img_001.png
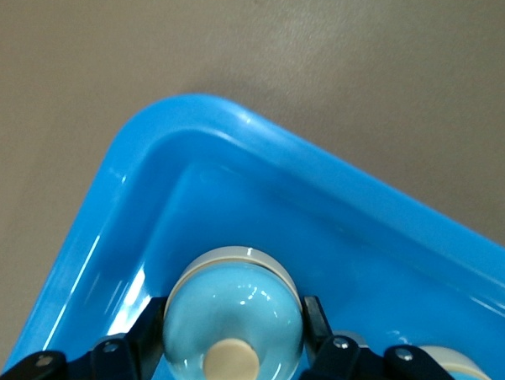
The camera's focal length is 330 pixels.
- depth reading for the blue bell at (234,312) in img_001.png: 4.7 inches.
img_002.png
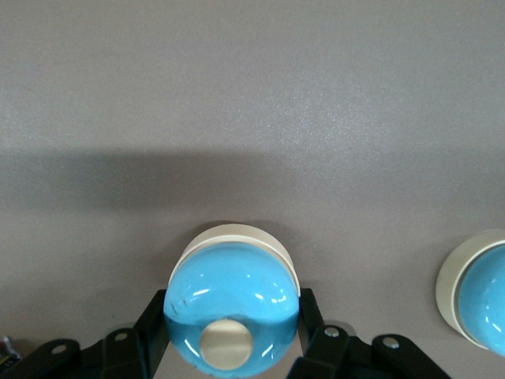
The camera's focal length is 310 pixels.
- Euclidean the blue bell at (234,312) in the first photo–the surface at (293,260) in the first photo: 1.8 inches.
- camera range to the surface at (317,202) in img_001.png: 5.5 inches.
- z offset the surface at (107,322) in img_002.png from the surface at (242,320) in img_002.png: 1.9 inches.
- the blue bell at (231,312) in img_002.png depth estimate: 4.5 inches.
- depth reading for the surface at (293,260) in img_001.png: 6.1 inches.
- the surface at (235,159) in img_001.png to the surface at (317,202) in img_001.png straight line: 1.6 inches.
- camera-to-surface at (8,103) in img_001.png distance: 6.1 inches.
